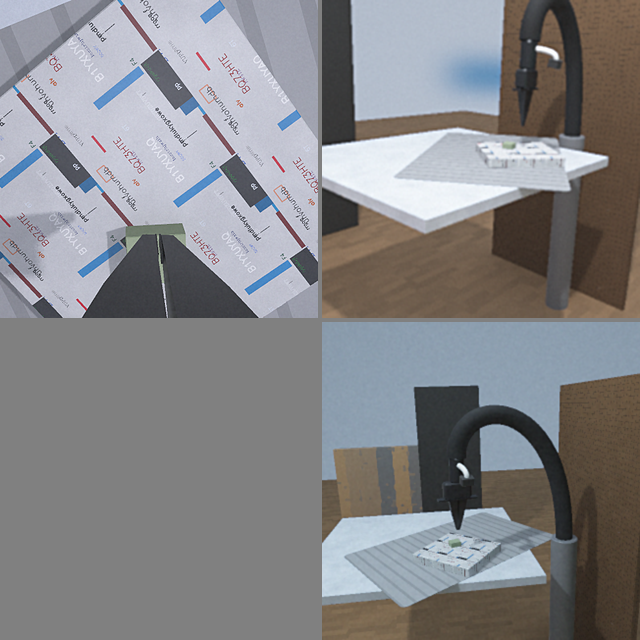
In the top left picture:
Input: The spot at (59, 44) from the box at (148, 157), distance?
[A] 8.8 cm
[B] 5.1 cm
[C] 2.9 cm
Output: [A]
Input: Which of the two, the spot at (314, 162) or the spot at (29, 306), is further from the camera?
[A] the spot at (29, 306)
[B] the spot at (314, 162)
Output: [A]
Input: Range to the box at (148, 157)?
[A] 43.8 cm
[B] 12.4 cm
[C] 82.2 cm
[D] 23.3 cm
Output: [D]
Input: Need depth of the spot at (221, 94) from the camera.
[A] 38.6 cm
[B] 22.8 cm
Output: [B]
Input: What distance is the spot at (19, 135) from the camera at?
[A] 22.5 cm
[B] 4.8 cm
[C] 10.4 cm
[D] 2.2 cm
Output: [A]
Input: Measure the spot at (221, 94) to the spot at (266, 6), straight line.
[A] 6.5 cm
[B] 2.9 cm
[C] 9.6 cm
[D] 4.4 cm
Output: [A]
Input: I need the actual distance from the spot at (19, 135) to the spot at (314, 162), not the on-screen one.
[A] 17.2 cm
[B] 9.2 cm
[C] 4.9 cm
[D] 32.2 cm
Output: [A]
